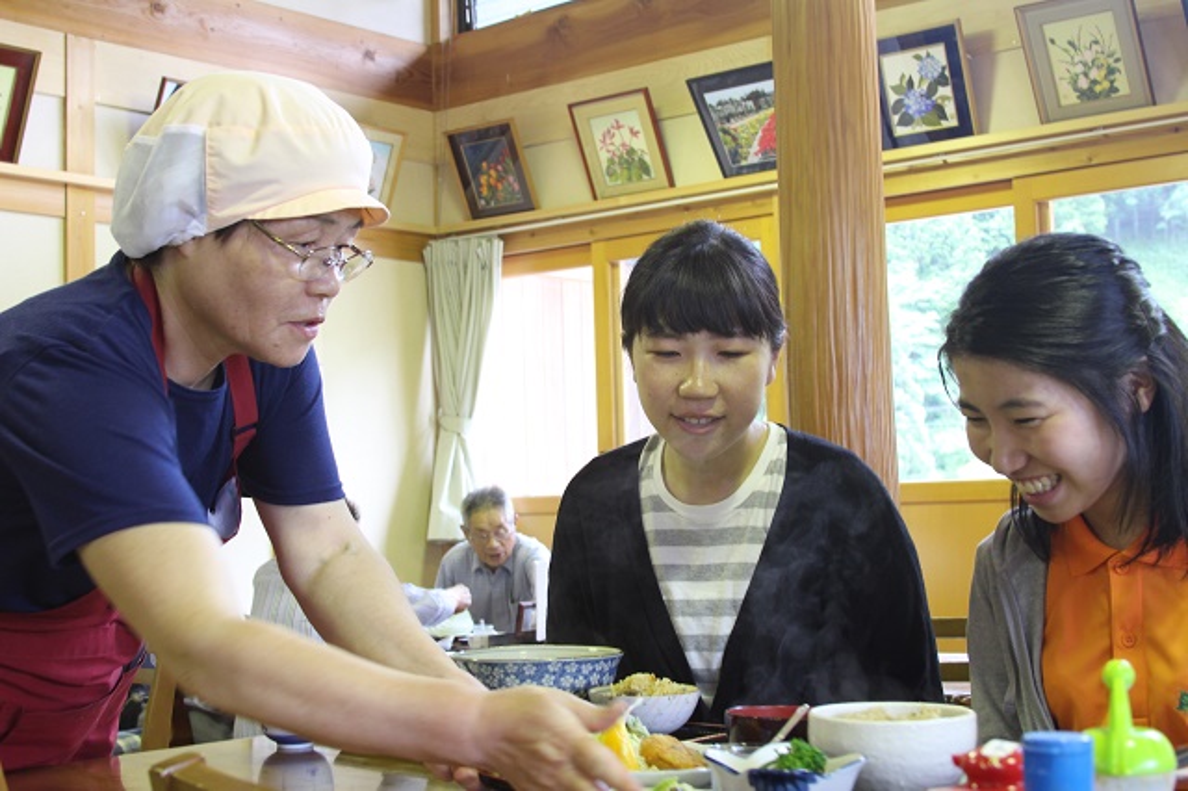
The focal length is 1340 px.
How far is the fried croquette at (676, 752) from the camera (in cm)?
135.4
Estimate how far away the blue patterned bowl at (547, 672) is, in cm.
165.1
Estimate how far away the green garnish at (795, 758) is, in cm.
112.1
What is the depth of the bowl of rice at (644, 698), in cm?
158.5
